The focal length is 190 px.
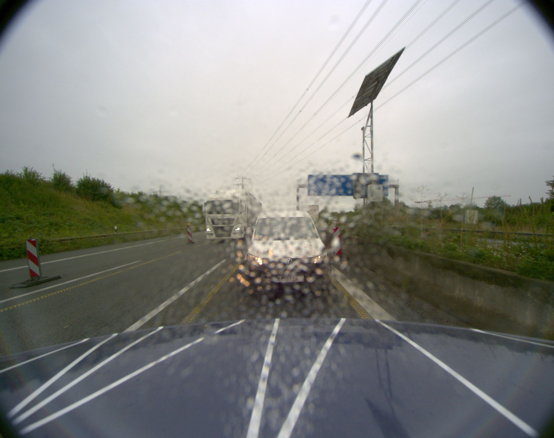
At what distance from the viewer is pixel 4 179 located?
16288 mm

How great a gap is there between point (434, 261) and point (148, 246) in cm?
1595

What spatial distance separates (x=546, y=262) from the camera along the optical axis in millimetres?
2129

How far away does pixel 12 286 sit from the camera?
18.1 feet

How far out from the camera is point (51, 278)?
6.15 m

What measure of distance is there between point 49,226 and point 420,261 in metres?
22.5

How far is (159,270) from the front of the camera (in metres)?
6.75

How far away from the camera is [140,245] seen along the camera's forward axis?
1453 cm

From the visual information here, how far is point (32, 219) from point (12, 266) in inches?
380

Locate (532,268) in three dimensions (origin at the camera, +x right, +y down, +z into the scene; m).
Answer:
(3.10, 0.57, 2.37)

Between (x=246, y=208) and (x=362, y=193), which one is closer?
(x=362, y=193)

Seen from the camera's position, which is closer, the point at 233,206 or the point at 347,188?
the point at 233,206

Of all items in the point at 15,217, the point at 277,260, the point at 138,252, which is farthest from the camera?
the point at 15,217

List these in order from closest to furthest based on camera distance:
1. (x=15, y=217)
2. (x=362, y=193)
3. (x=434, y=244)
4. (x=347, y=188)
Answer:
(x=434, y=244), (x=362, y=193), (x=15, y=217), (x=347, y=188)

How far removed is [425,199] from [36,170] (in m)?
32.4

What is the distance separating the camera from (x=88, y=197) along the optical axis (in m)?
23.2

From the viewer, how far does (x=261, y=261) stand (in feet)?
12.1

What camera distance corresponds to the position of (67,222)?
16.9 metres

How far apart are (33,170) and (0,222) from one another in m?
11.2

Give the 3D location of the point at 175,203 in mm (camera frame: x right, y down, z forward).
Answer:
(-22786, -3938, 43248)

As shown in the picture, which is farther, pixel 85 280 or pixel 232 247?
pixel 232 247

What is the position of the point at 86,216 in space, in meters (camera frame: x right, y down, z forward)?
(-18.61, -0.47, 18.86)

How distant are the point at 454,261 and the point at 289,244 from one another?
9.61 feet
